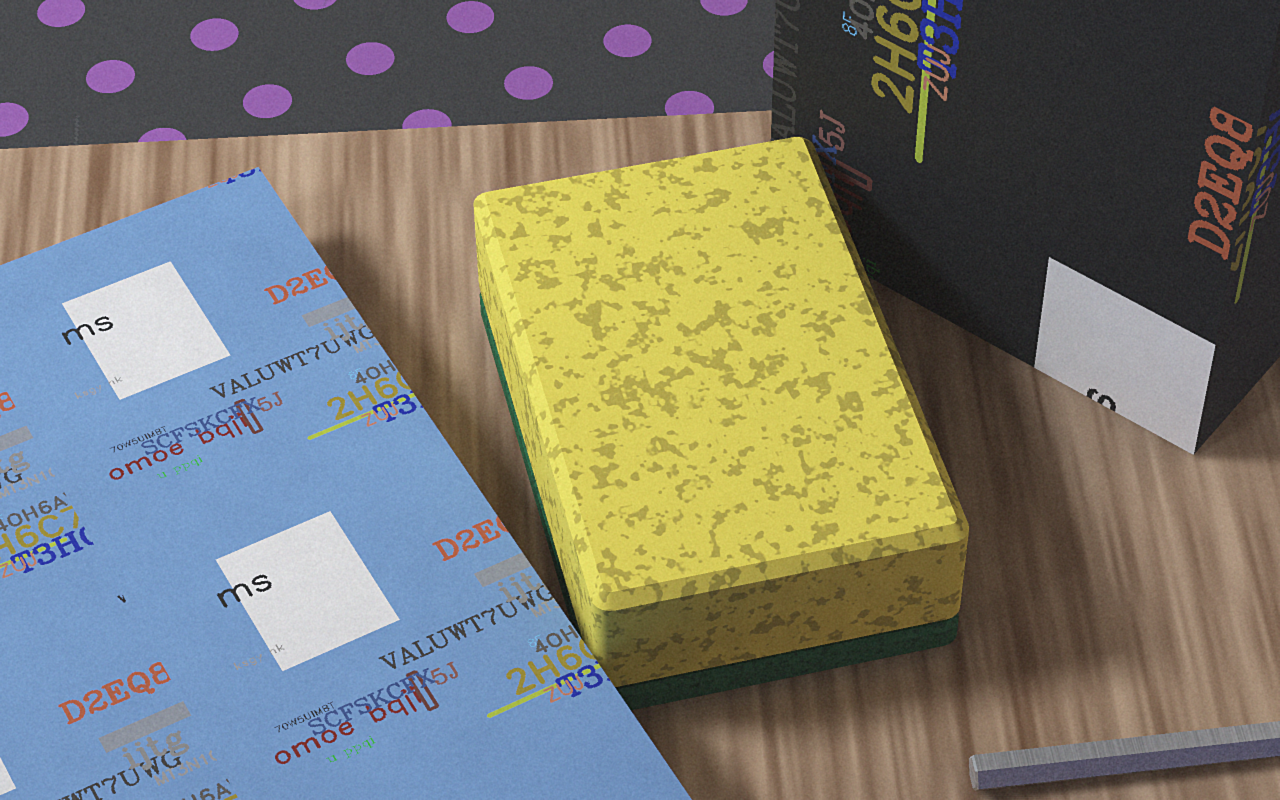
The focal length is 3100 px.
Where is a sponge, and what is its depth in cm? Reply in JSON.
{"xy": [717, 423], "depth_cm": 48.7}
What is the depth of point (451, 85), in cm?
58.5
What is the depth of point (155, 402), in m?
0.51
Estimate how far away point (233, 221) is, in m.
0.54
